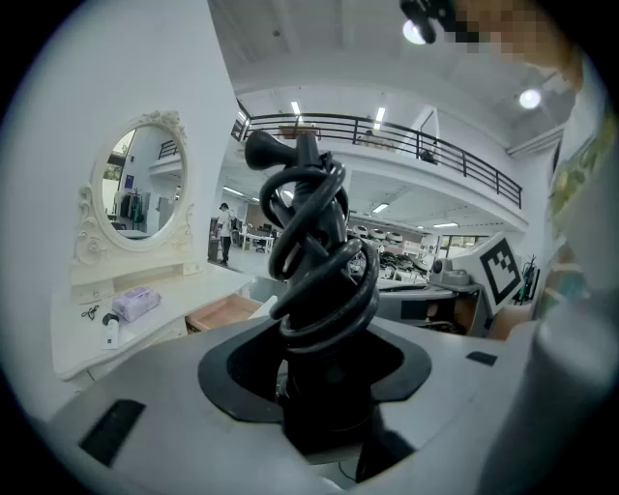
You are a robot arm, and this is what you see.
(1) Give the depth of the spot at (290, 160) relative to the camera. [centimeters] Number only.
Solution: 9.8
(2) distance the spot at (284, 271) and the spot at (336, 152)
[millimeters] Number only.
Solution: 2935
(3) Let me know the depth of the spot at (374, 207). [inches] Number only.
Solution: 153.1
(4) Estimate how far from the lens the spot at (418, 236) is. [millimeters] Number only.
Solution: 3292
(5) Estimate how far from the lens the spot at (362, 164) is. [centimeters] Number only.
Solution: 241.0
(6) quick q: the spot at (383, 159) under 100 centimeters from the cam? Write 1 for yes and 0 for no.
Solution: 0
